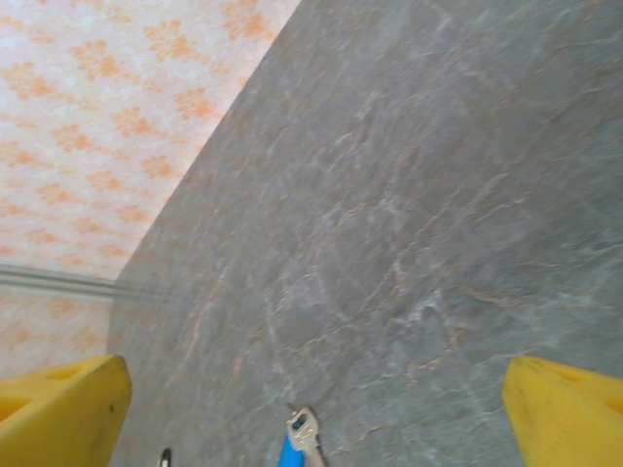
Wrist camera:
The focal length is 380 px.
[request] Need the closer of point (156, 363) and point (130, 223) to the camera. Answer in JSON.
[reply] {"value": "point (156, 363)"}
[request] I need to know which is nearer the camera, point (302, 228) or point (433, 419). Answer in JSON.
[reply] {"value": "point (433, 419)"}
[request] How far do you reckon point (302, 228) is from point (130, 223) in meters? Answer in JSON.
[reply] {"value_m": 0.532}
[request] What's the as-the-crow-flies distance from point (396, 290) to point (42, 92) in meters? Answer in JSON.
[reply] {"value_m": 0.521}
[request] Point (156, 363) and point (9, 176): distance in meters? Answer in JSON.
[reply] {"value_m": 0.381}
